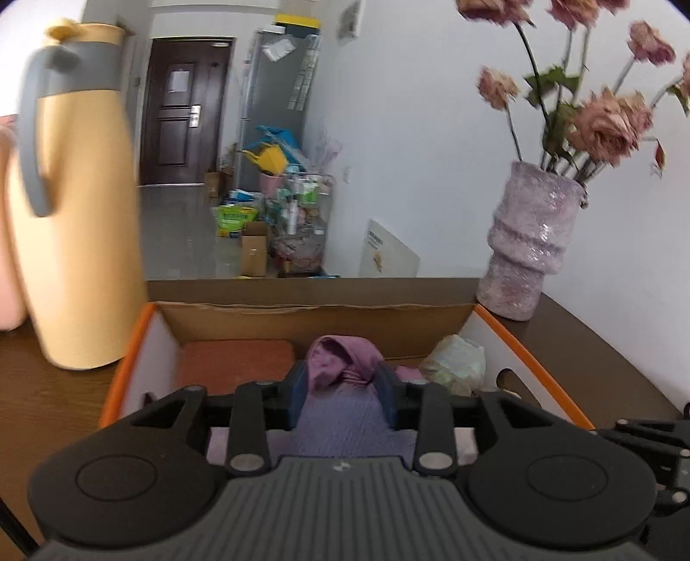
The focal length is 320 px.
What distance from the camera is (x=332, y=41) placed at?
6.155 feet

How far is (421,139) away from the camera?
3.524ft

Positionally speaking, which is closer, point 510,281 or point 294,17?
point 510,281

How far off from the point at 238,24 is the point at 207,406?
4701mm

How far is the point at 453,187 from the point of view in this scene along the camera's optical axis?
93.6 cm

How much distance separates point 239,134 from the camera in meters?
2.444

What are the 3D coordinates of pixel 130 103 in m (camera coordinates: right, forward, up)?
(-2.569, 2.786, 2.222)

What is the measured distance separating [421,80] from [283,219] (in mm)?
1253

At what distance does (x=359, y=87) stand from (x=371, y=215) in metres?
0.764

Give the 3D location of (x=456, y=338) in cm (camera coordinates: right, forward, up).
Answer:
(11.0, 29.8, -4.9)

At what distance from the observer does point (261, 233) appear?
6.999 feet

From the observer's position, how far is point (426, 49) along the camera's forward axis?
96.1 centimetres

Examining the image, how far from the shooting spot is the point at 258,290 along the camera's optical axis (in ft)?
1.352

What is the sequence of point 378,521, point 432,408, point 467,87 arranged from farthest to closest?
1. point 467,87
2. point 432,408
3. point 378,521

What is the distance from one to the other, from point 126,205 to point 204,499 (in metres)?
0.270

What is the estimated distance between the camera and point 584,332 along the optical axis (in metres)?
0.478

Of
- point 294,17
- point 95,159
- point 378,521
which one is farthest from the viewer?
point 294,17

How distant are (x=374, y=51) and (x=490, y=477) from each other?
1793 mm

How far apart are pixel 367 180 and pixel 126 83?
10.863ft

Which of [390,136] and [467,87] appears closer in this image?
[467,87]

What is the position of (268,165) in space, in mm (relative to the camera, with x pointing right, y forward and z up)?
(-582, 2352, 960)

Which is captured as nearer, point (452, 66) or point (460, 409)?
point (460, 409)

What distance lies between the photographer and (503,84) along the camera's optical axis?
352mm
